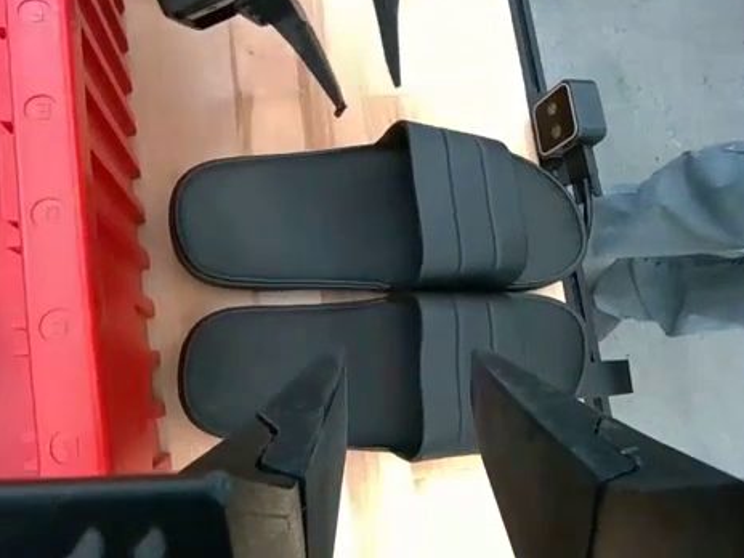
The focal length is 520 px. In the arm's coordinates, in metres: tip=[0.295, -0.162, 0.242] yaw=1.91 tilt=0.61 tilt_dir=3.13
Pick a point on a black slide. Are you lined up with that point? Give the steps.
Black slide: pixel (284, 201)
Spot straight below the gripper: (293, 385)
Offset right in the image: about -0.012 m
Offset up in the image: about 0.119 m
Image right, in the arm's axes = (cos(yaw), sin(yaw)) = (cos(1.91), sin(1.91)) = (-0.333, 0.943)
Image up, in the arm's axes = (-sin(yaw), cos(yaw)) = (-0.943, -0.333)
Move = offset right * image right + offset up * image up = -0.012 * (-0.333, 0.943) + 0.119 * (-0.943, -0.333) = (-0.108, -0.051) m
New position = tip + move = (0.295, -0.162) + (-0.108, -0.051) = (0.187, -0.213) m
Distance to move = sqrt((-0.108)^2 + (-0.051)^2) = 0.119 m
Lined up (within 0.02 m)? 0.119 >= 0.02, so no
